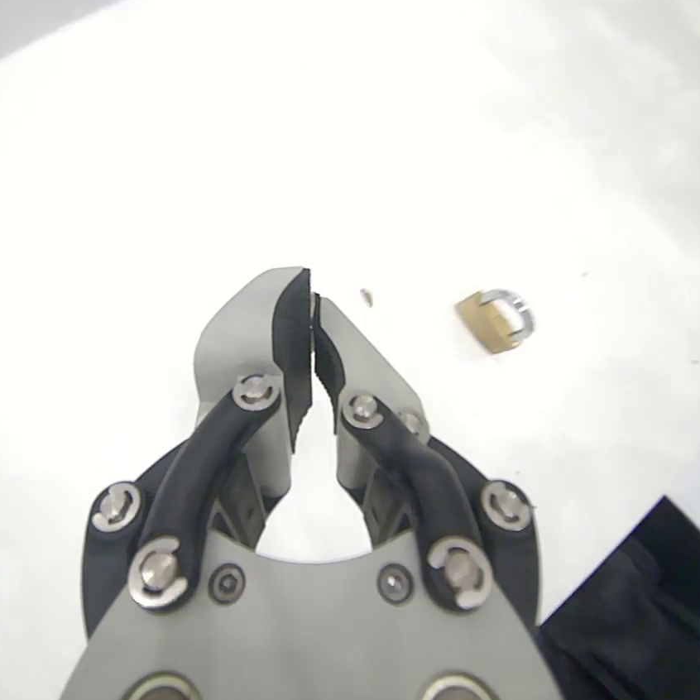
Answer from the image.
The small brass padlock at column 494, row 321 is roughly 4.1 centimetres across.
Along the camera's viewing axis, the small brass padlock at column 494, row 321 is 26.2 centimetres out.
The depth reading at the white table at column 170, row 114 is 31.3 centimetres.
